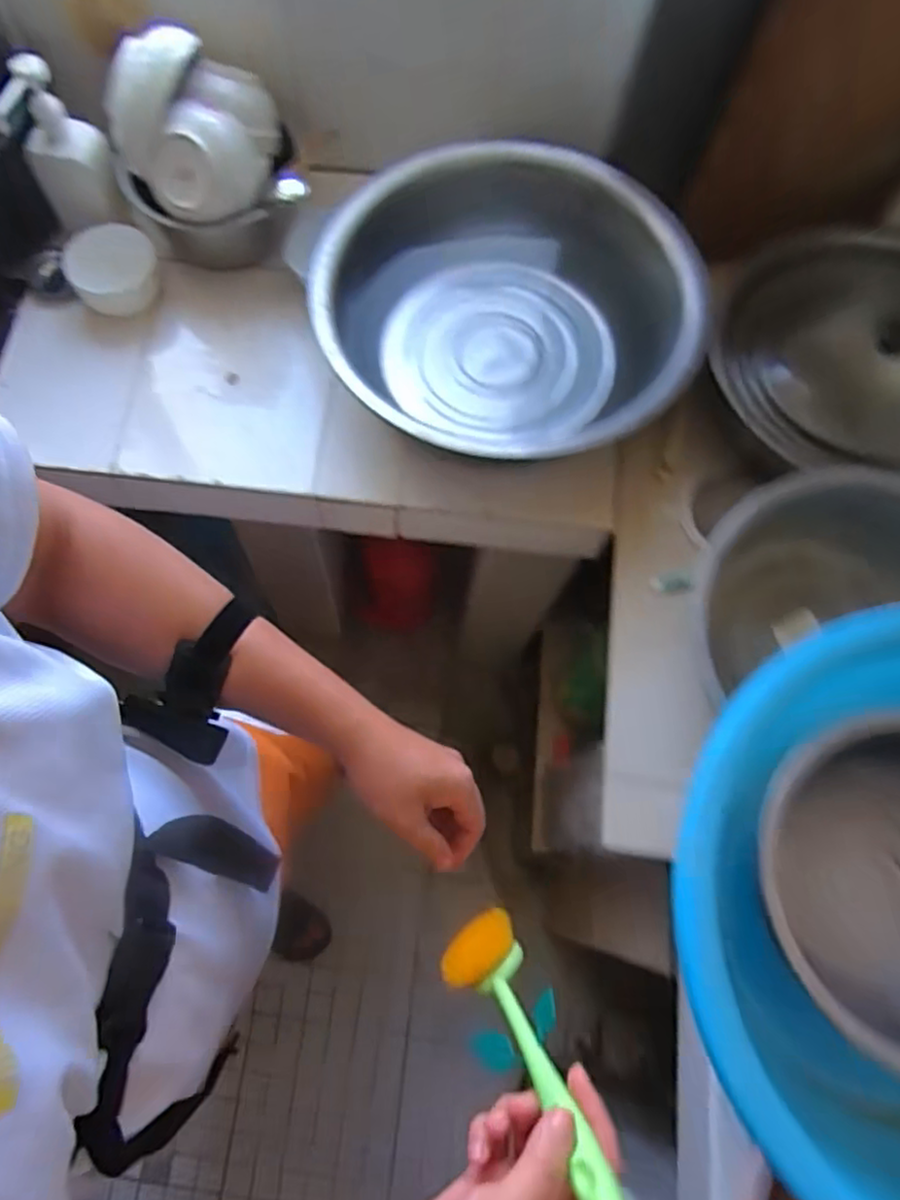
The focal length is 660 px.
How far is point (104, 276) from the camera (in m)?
0.771
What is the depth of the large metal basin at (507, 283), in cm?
73.7
